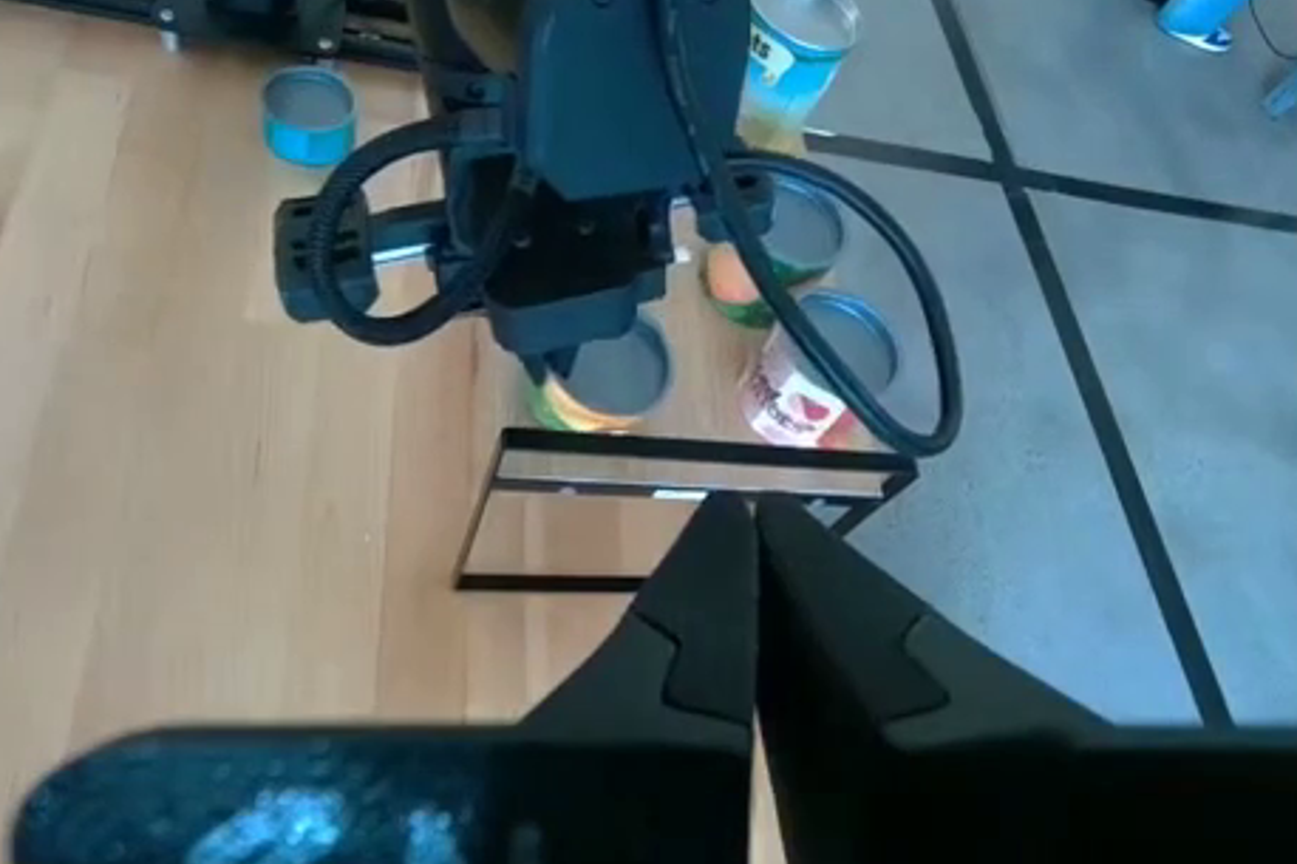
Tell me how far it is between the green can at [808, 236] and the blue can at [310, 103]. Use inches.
15.0in.
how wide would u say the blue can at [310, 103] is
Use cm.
6.0cm.
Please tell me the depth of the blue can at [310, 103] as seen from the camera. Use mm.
634mm.
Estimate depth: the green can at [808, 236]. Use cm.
46.6cm.
